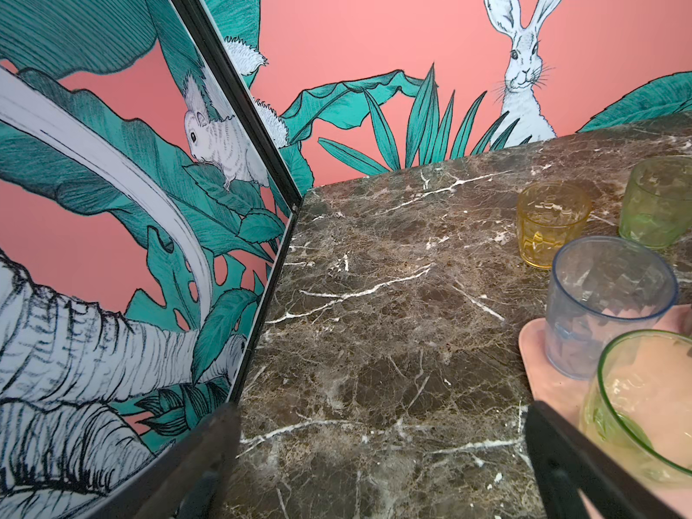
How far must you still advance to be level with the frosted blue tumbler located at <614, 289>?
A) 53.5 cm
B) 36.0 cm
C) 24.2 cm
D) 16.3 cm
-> D) 16.3 cm
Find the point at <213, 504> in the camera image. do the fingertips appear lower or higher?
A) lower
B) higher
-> B) higher
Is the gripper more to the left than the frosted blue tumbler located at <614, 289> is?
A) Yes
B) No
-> A) Yes
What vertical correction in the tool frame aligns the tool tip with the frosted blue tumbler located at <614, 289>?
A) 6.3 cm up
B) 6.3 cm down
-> B) 6.3 cm down
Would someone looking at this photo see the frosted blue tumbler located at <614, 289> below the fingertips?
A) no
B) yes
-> A) no
